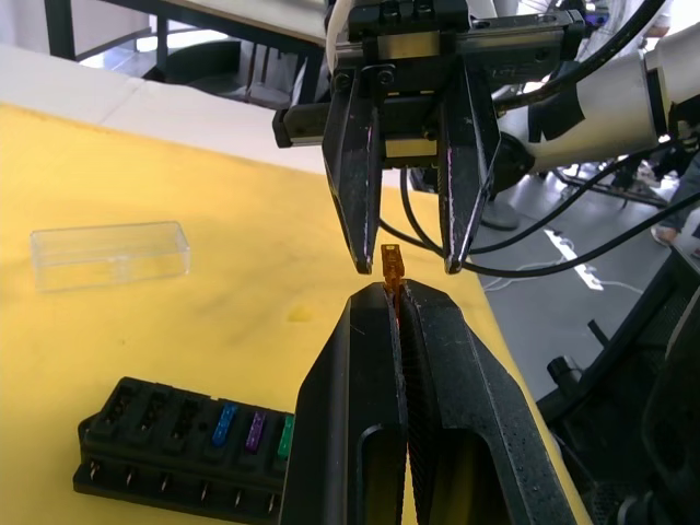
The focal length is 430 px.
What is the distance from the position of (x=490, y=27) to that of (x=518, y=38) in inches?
0.44

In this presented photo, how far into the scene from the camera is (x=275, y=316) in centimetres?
31.4

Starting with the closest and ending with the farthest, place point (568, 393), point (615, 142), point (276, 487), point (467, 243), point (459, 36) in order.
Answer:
point (467, 243)
point (459, 36)
point (276, 487)
point (615, 142)
point (568, 393)

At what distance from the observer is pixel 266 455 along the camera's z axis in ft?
0.66

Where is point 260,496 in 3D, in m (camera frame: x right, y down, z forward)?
(-0.041, 0.108, 0.199)

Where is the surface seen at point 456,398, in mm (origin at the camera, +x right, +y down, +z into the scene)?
(15, 20, 62)

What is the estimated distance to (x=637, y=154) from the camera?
0.30 m

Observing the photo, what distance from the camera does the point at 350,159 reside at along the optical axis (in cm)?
12.4

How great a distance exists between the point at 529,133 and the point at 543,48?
0.606 feet

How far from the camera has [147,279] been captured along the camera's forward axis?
311 millimetres

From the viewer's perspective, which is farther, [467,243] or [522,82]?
[522,82]

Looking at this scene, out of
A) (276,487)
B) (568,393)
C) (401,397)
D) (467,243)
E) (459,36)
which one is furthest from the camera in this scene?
(568,393)

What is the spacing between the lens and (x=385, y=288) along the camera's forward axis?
95 mm

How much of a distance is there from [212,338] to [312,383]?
0.23m

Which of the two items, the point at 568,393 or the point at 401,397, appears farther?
the point at 568,393

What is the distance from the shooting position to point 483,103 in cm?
13.1

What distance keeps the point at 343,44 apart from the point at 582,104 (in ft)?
0.73

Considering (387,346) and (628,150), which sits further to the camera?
(628,150)

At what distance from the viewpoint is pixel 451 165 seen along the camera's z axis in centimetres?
11.7

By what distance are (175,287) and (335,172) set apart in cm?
23.1

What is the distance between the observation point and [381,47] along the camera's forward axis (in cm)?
14.2

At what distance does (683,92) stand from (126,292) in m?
0.37

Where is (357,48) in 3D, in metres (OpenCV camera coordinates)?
(0.002, -0.071, 0.145)
